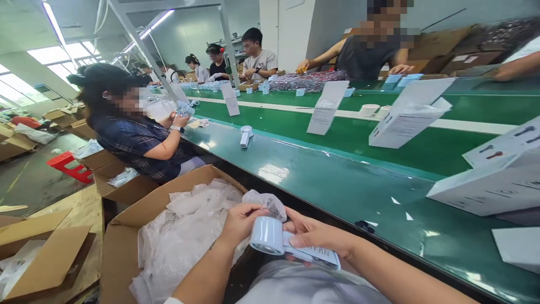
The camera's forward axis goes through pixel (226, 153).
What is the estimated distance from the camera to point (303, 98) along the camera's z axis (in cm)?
95.2

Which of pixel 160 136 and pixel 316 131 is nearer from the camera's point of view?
pixel 316 131

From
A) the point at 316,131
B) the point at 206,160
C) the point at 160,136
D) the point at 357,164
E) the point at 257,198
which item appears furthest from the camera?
the point at 206,160

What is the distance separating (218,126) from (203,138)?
5.54 inches

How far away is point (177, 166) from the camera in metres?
0.887

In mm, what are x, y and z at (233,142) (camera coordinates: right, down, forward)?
(38, -79, 737)

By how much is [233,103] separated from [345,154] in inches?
27.88

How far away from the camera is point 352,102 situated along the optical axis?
0.808 metres

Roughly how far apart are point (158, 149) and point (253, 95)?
1097 mm

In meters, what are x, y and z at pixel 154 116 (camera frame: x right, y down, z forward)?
(-0.673, -0.449, 1.238)

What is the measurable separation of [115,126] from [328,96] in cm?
87.0

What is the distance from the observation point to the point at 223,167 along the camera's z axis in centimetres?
125.6

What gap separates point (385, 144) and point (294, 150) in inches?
11.27

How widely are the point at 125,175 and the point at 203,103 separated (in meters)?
1.322

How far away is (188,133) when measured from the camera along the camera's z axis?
90.0 centimetres

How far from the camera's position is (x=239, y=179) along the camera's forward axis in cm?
128.3

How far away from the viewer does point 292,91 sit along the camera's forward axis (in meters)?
1.072

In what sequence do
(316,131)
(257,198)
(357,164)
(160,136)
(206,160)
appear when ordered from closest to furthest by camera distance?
(257,198), (357,164), (316,131), (160,136), (206,160)

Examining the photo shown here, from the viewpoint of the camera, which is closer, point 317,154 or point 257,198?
point 257,198

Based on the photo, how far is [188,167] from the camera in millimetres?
882

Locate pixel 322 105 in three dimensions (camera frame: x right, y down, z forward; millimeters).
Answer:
(360, -237, 500)

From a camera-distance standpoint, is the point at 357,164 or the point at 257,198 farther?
the point at 357,164

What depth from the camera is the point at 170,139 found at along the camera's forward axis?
2.412ft
